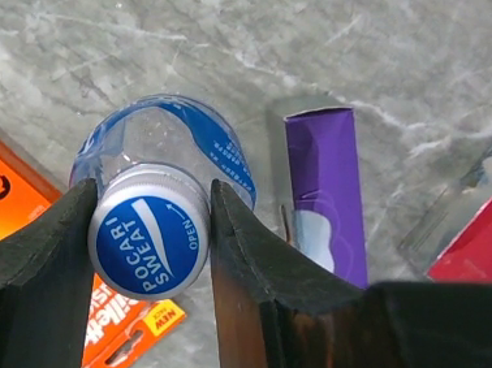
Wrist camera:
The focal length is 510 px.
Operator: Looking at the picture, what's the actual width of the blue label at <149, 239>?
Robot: Approximately 2.5 centimetres.
